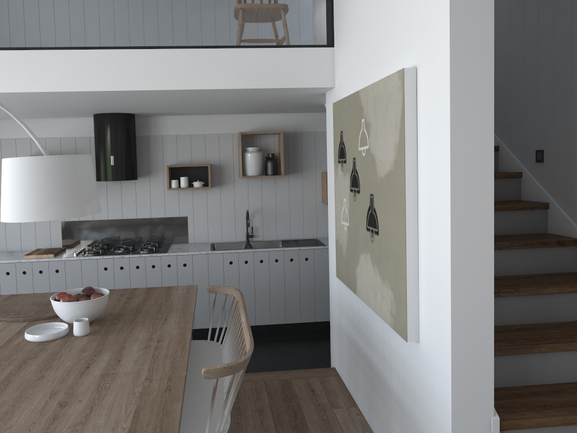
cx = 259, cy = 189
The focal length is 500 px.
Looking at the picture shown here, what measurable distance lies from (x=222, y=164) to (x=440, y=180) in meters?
3.68

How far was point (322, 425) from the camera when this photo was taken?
3.06m

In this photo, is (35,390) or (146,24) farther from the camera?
(146,24)

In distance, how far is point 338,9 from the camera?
136 inches

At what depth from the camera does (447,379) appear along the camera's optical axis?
1975 millimetres

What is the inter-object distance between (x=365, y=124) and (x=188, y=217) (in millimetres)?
3131

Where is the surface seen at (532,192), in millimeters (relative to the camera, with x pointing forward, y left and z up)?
(3284, -1797, -18)

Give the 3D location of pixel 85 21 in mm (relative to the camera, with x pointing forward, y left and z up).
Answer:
(3512, 1230, 1189)

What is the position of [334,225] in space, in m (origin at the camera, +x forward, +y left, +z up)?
(3.78, -0.57, -0.27)

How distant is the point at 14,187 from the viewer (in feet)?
7.27

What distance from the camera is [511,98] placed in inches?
138

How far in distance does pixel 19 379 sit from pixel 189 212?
344cm

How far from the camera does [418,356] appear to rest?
7.41 ft

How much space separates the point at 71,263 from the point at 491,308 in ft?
13.0

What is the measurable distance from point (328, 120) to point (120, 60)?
1.60 m

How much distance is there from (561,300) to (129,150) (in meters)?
3.91

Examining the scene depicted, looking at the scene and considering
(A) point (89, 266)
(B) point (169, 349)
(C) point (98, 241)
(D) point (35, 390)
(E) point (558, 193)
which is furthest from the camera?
(C) point (98, 241)

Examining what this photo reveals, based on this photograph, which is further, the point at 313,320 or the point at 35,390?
the point at 313,320

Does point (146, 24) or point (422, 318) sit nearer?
point (422, 318)

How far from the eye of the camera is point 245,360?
6.84ft

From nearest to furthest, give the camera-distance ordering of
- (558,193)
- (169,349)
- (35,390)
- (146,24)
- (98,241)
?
(35,390) → (169,349) → (558,193) → (146,24) → (98,241)

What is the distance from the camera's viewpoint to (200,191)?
215 inches

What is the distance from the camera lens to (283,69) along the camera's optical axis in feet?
11.7
